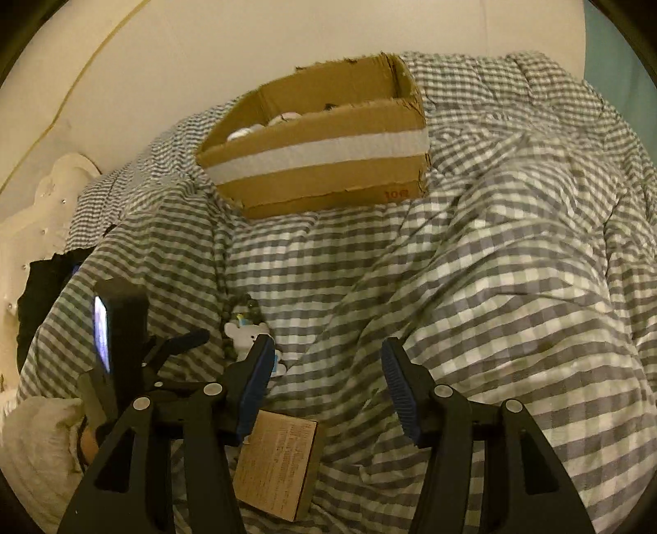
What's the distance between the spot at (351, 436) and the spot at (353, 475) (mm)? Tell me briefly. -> About 37 millimeters apart.
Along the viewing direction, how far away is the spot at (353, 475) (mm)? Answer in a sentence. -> It's 161 millimeters away.
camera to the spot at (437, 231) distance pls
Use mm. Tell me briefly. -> 215 millimeters, roughly.
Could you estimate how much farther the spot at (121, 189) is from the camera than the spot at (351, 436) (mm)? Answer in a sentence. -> My estimate is 270 millimeters.
